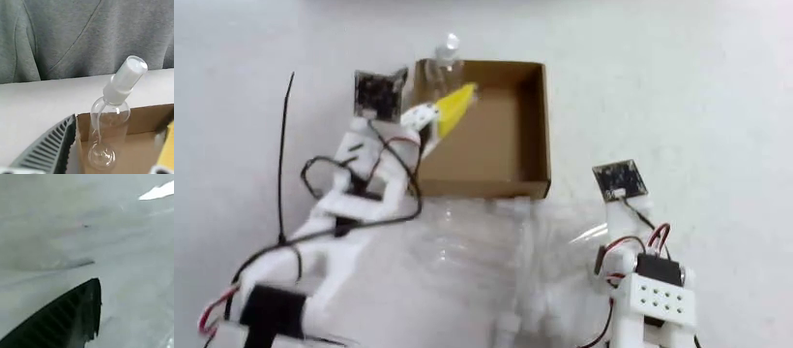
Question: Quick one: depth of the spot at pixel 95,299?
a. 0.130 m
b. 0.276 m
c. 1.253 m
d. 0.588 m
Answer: a.

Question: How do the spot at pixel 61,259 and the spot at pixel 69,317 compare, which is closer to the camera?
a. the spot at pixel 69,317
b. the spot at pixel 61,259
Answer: a.

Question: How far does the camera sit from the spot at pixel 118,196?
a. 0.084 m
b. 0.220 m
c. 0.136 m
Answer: c.

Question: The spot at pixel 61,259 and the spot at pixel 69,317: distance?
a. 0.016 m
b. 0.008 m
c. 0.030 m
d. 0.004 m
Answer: c.

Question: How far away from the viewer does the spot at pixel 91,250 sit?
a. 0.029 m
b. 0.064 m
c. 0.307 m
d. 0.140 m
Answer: d.

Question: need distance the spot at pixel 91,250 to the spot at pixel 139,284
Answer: 0.022 m

